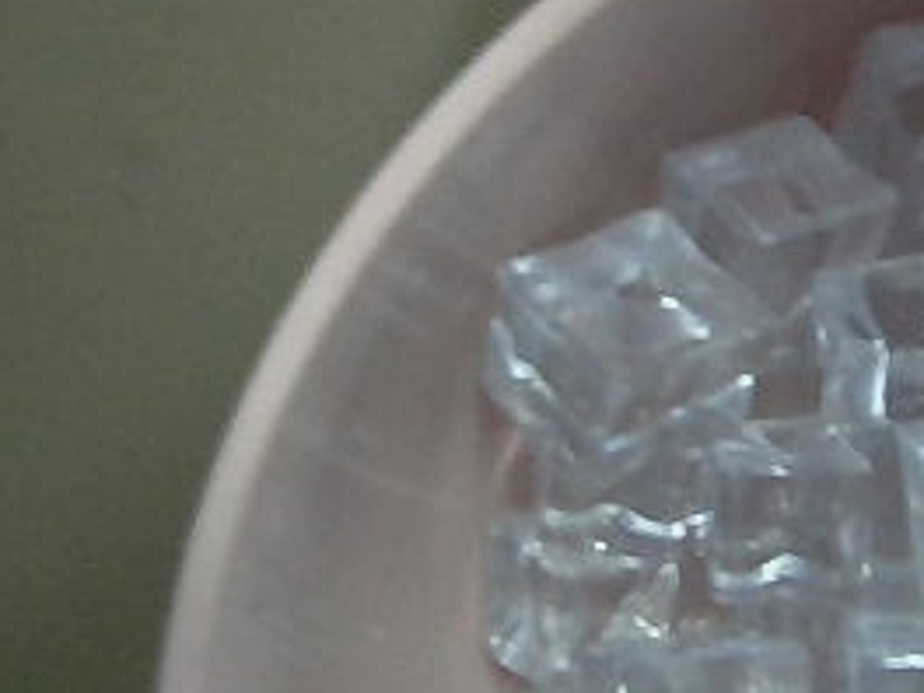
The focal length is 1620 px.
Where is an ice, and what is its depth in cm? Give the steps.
Location: (778, 204)
Endpoints: (707, 142), (846, 261)
Apparent size = √((846 − 707)² + (261 − 142)²) = 183 px
True size ≈ 2.1 cm
Distance from the camera = focal length × true size ÷ apparent size = 1620 × 2.1 ÷ 183 = 18.6 cm
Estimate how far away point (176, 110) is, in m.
0.237
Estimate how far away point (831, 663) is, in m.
0.185
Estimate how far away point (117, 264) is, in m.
0.239
